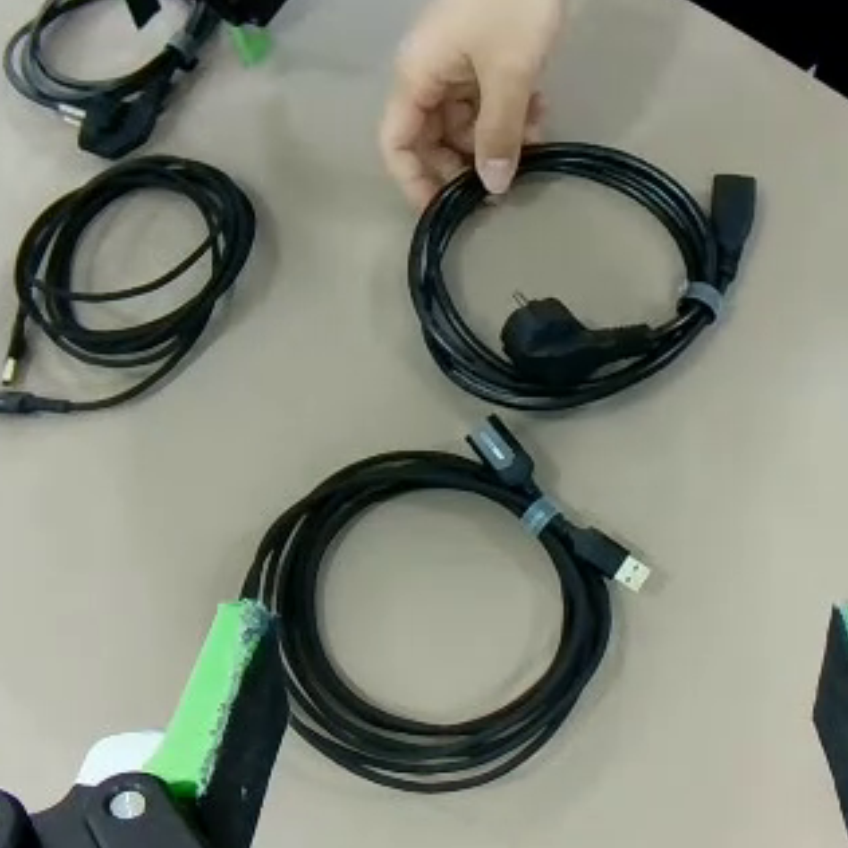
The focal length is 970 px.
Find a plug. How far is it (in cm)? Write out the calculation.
Position in the image: (551, 344)
Opposite edges: (561, 388), (580, 324)
Size in pixels = √((580 - 561)² + (388 - 324)²) = 67 px
Actual size ≈ 3.2 cm
Depth = focal length · actual size / size in pixels = 970 · 3.2 / 67 = 46.3 cm
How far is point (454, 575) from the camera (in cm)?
43.1
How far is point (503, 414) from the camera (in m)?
0.464
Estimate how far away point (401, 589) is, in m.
0.431
